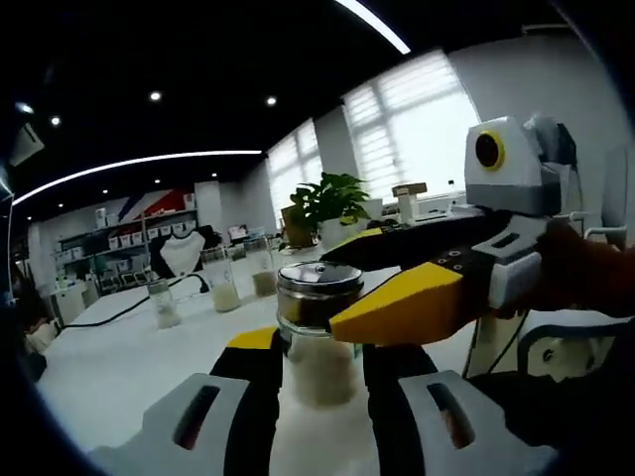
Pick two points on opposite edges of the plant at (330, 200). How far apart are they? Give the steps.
Real size: about 23.6 cm
Edges: (324, 172), (334, 218)
Size in the image = sqrt((334 - 324)^2 + (218 - 172)^2) = 47 px
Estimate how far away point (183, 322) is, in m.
0.298
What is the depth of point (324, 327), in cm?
8.5
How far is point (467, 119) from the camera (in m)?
1.553
